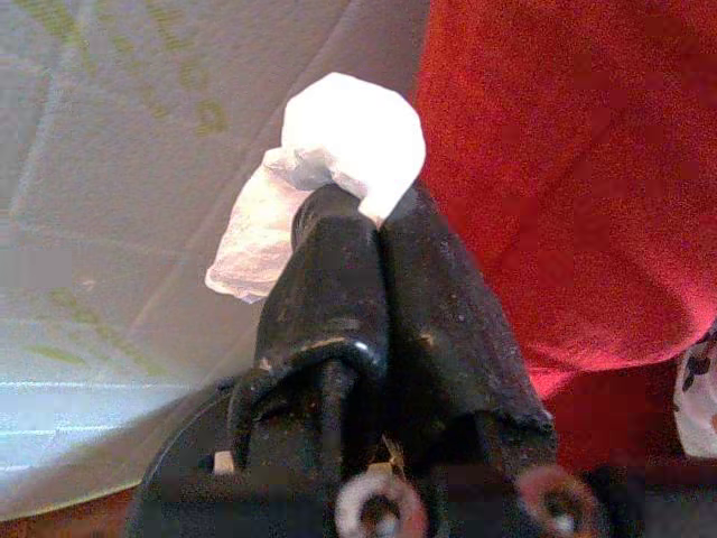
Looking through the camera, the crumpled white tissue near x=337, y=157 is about 74 mm away.
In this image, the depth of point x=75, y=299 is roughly 327 mm.
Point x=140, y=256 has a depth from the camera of 311 mm.
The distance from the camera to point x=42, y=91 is 210 mm.
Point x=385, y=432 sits 63 mm from the camera.
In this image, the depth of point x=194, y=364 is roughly 453 mm.
